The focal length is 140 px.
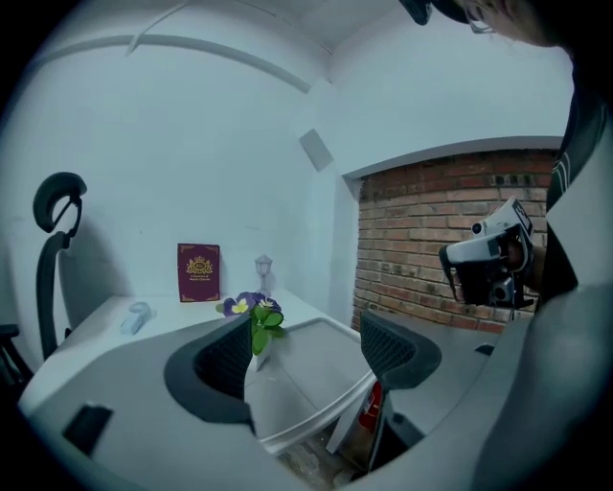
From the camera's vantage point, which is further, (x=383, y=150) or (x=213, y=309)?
(x=383, y=150)

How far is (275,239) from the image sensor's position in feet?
2.281

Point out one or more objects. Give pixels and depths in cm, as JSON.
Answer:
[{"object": "flower", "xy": [255, 313], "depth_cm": 20.3}]

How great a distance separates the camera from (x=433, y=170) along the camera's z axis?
0.490m

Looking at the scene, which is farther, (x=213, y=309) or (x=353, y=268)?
(x=353, y=268)

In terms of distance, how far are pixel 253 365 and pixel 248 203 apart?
0.595 metres

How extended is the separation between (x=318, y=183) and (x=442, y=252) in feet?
2.574

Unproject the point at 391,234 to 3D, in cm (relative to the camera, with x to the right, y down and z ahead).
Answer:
(42.3, -5.3, 66.7)

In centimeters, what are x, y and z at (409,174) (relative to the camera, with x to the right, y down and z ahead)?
(50.4, -35.0, 58.5)

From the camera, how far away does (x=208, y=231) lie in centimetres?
51.8

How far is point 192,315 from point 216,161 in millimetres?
600

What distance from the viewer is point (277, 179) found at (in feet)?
2.244

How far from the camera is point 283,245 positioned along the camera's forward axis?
721 millimetres

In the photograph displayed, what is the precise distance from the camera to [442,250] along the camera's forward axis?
131 mm

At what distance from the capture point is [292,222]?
2.452 ft

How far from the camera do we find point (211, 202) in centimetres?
51.5

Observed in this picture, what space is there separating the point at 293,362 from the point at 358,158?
850 mm

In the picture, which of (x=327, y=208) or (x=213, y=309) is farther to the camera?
(x=327, y=208)
